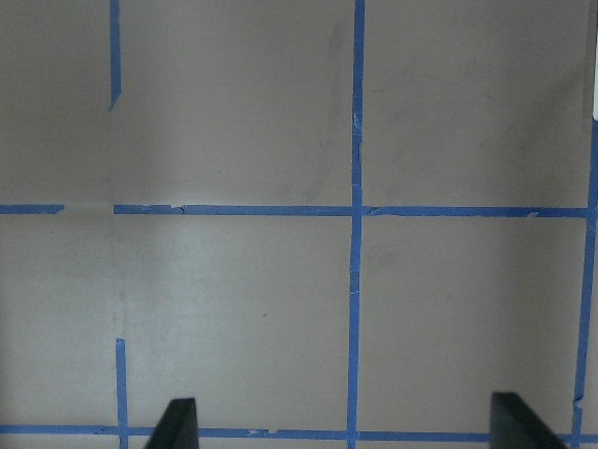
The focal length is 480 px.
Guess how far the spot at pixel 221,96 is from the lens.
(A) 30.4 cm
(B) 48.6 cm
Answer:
B
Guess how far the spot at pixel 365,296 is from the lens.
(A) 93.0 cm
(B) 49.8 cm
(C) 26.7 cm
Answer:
B
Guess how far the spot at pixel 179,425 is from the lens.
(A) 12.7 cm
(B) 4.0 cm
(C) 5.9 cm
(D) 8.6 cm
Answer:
A
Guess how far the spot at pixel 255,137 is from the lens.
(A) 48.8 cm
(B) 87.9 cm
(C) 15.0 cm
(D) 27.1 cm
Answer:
A
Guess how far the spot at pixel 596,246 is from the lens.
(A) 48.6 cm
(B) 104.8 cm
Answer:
A
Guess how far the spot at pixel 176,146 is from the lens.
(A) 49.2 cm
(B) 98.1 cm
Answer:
A
